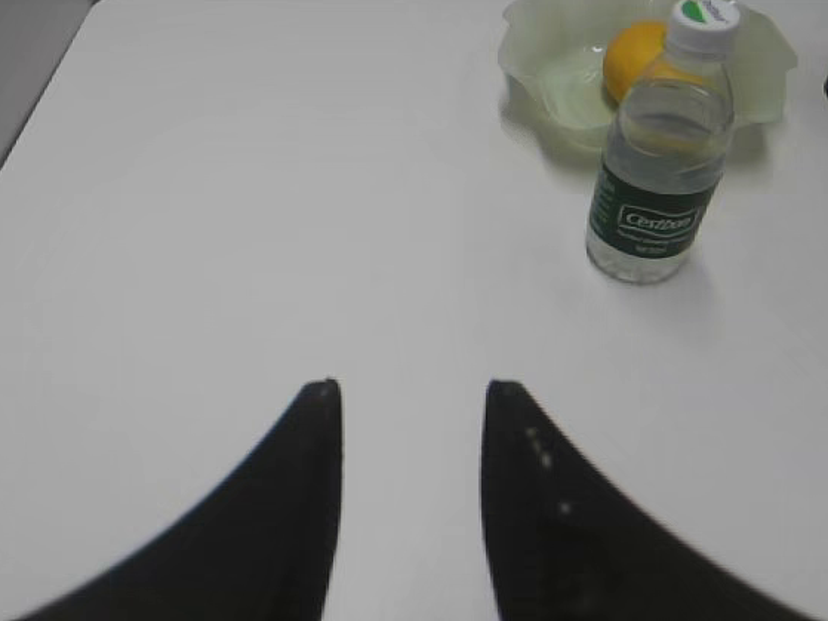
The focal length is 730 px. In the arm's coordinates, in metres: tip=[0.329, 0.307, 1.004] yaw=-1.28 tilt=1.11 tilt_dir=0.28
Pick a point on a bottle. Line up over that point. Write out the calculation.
Bottle: pixel (661, 162)
Going straight down, the gripper lands: below the image
Gap right in the image ≈ 0.137 m
Gap up in the image ≈ 0.235 m
Image right, in the arm's axes = (cos(yaw), sin(yaw)) = (cos(-1.28), sin(-1.28)) = (0.287, -0.958)
Image up, in the arm's axes = (-sin(yaw), cos(yaw)) = (0.958, 0.287)
Move = gap right * image right + gap up * image up = 0.137 * (0.287, -0.958) + 0.235 * (0.958, 0.287) = (0.264, -0.064) m
Goal = tip + move = (0.329, 0.307) + (0.264, -0.064) = (0.593, 0.243) m
Length of the move = sqrt(0.264^2 + (-0.064)^2) = 0.272 m
Lined up before moving (within 0.02 m)? 0.272 >= 0.02, so no
